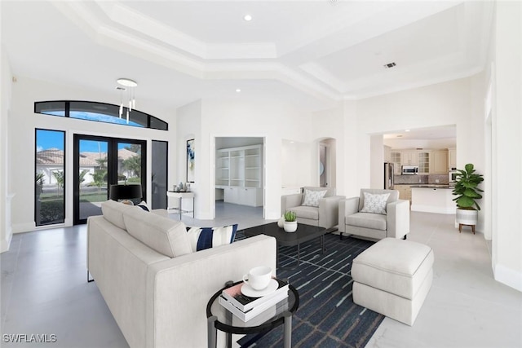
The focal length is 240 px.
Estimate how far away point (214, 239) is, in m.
1.763
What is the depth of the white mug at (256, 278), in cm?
136.0
